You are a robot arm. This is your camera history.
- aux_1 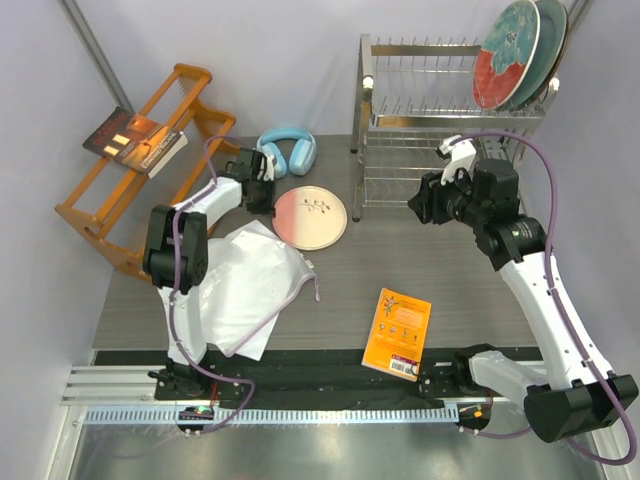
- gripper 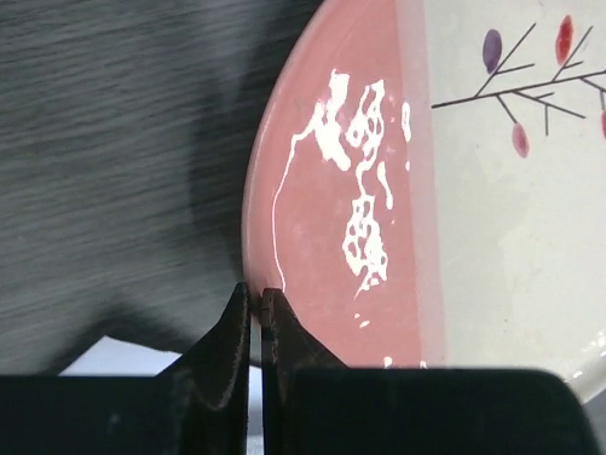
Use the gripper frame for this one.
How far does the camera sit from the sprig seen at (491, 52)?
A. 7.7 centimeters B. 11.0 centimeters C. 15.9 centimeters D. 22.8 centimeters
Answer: C
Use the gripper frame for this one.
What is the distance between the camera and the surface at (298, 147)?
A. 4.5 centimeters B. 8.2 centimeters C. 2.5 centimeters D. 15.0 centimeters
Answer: D
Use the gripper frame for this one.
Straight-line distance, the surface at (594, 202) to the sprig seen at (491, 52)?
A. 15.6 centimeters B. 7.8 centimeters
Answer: B
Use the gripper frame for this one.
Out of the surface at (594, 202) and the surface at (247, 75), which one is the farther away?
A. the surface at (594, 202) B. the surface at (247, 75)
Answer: A
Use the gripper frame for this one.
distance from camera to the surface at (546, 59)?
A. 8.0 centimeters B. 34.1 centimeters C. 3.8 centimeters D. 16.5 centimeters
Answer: D
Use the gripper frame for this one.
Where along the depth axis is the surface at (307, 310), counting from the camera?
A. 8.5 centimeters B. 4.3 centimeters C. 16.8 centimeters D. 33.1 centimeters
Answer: C
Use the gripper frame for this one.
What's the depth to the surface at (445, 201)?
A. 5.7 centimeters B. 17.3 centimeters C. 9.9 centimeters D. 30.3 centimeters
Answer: B
